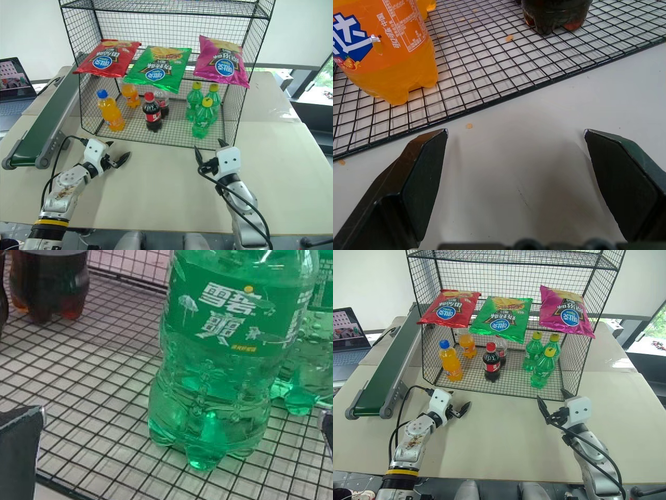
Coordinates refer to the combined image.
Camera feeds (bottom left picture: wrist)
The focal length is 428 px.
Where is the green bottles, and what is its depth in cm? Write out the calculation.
Position in the image: (237, 320)
Edges: (169, 278), (308, 301)
Apparent span = √((308 - 169)² + (301 - 278)²) = 141 px
Physical span ≈ 6.2 cm
Depth = focal length · physical span / apparent span = 428 · 6.2 / 141 = 18.8 cm
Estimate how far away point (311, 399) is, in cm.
28.9
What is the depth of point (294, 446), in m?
0.26
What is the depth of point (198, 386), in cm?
20.9
